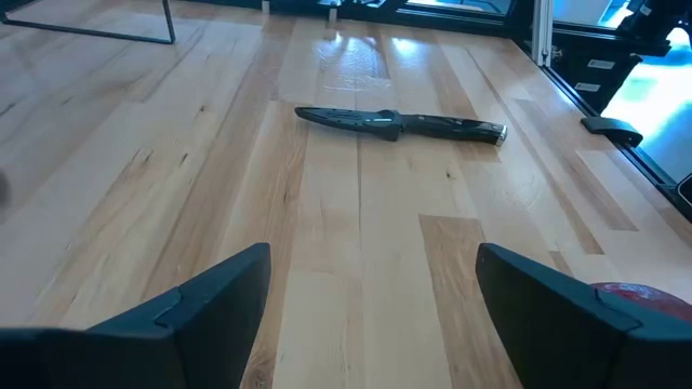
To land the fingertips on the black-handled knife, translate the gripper 0.9 inches right, 0.4 inches up and 8.8 inches forward.
